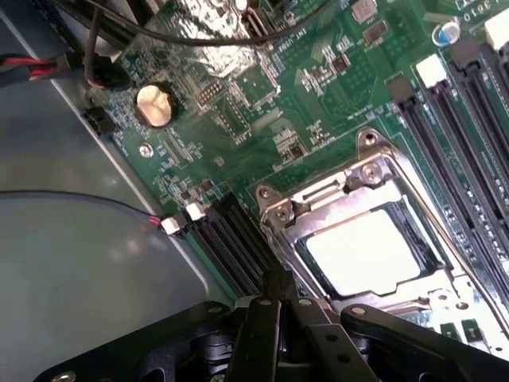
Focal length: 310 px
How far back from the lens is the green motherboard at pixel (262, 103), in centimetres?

14.2 cm

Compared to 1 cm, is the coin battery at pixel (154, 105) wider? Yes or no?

yes

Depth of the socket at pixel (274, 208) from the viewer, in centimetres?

15.7 cm

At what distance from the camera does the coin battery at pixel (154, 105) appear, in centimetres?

15.5 cm

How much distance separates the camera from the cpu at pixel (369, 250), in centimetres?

14.7 cm

